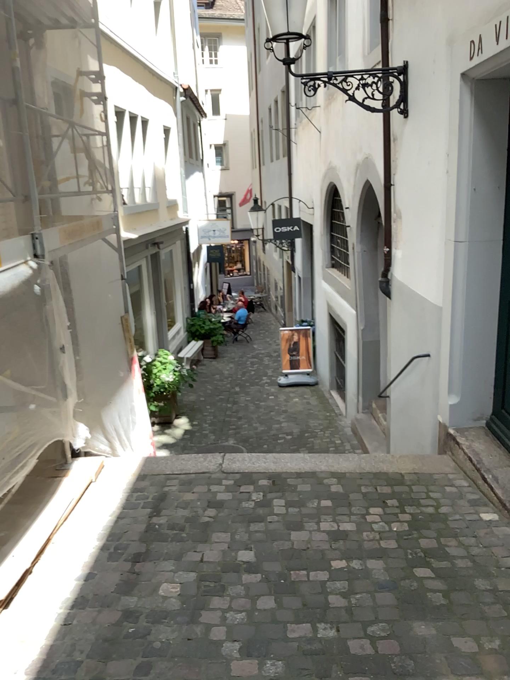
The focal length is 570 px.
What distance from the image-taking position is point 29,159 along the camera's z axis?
11.5 feet

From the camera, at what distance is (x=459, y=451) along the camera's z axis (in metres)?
3.95

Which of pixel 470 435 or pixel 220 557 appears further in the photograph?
pixel 470 435

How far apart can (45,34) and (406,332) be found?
353 centimetres

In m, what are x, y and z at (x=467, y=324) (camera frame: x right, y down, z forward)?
(1.45, -0.10, 3.90)

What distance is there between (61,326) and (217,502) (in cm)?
160

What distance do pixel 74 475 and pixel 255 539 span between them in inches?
62.5

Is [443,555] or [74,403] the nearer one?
[443,555]

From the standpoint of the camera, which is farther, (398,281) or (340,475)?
(398,281)

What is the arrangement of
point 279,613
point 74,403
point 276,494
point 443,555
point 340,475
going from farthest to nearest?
point 74,403
point 340,475
point 276,494
point 443,555
point 279,613

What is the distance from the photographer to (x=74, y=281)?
176 inches

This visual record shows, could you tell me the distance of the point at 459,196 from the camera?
12.2ft

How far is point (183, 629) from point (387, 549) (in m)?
1.11

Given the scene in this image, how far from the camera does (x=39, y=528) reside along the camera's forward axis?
10.4ft

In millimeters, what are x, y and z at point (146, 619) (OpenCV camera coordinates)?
(-453, 1157, 2338)

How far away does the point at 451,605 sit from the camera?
2.34 metres

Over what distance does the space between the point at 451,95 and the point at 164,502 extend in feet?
10.4

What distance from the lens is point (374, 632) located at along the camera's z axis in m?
2.19

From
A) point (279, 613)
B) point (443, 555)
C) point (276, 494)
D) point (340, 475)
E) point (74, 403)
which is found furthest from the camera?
point (74, 403)

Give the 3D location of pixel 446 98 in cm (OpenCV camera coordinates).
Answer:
(127, -160, 379)

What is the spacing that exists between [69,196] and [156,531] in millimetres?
2605

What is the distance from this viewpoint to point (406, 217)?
15.5 feet

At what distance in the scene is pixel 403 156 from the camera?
4.69m
